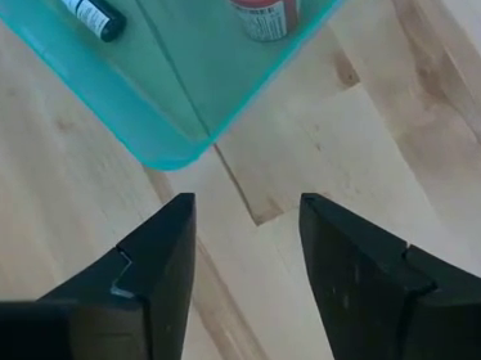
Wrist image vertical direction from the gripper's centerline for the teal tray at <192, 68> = Up
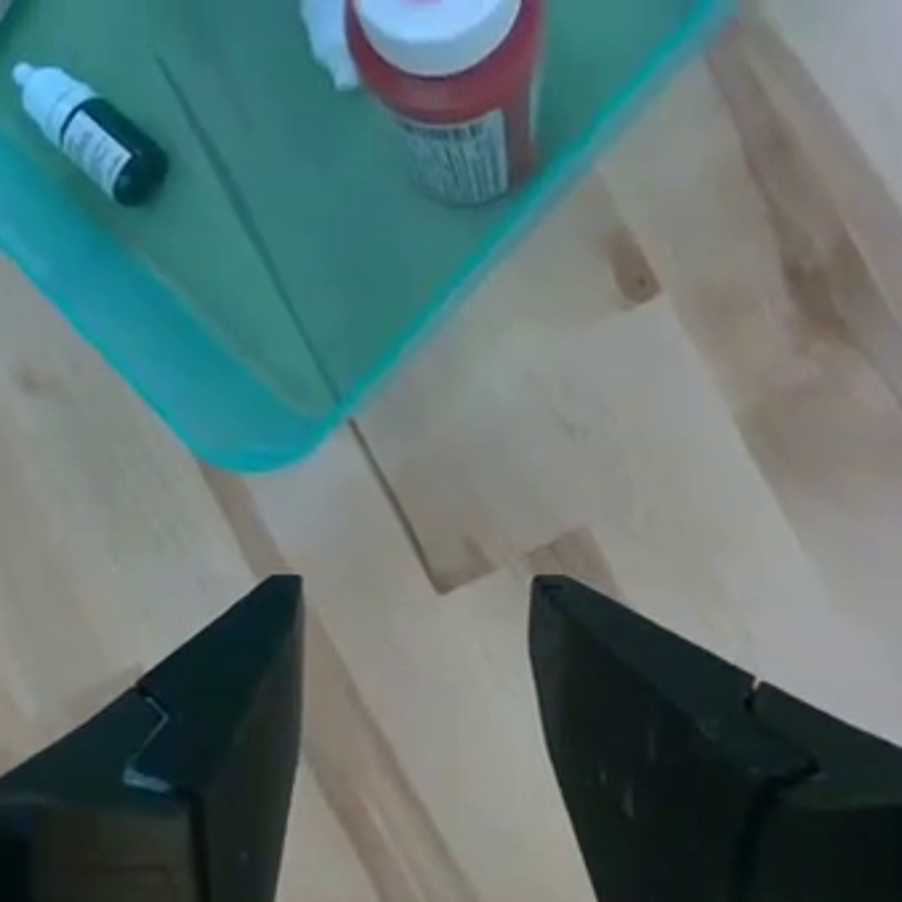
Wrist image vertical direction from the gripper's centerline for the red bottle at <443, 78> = Up
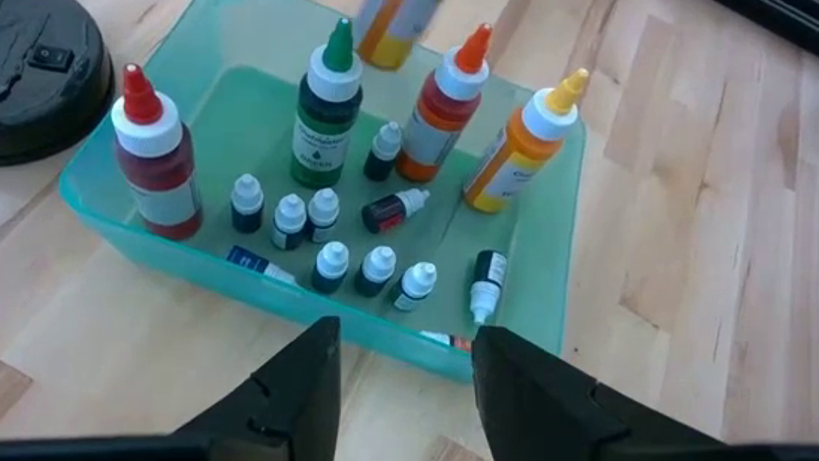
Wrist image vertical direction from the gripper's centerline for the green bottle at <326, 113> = Up
